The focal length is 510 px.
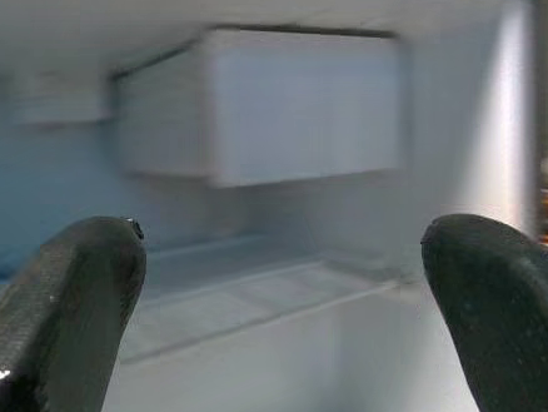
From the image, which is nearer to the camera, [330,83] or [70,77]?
[330,83]

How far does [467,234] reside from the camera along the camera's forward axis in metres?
0.090

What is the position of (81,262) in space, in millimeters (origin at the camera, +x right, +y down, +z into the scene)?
(-28, 8, 72)

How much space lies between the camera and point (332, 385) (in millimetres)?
514

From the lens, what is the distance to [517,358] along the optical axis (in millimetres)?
73

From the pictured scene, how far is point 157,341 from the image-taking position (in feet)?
1.086

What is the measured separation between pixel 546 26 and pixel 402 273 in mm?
218

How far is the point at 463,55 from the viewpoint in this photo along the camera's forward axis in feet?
1.219

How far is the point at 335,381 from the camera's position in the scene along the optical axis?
515mm

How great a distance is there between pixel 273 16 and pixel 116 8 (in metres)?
0.103

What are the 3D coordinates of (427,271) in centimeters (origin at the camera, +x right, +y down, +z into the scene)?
(3.1, 1.3, 10.5)

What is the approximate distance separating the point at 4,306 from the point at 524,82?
35.4 cm

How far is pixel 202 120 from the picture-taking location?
336 mm

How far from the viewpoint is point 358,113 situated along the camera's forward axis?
1.226 feet

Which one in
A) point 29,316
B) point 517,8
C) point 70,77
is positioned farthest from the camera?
point 70,77

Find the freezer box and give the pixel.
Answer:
(278, 109)

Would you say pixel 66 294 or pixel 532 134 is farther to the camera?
pixel 532 134

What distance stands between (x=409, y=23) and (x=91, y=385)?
369 mm
